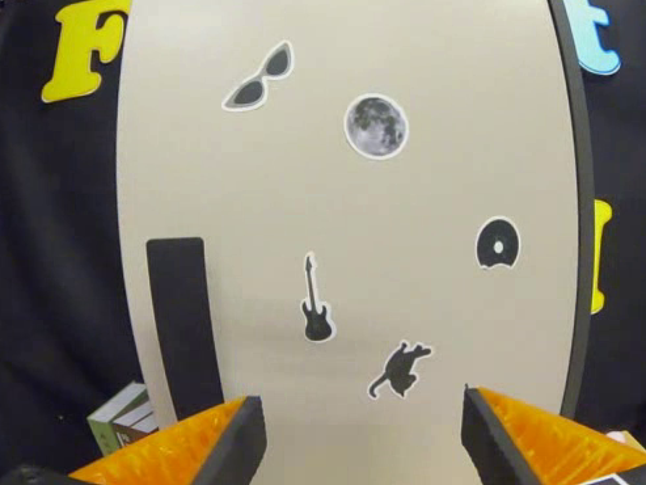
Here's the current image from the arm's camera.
the spot at (108, 92) z distance from camera (mm)	819
camera-nearest of the spot at (611, 365) and the spot at (475, 43)	spot at (475, 43)
closest between the spot at (562, 81) and the spot at (13, 165)	spot at (562, 81)
depth to the spot at (494, 108) (mm)	287
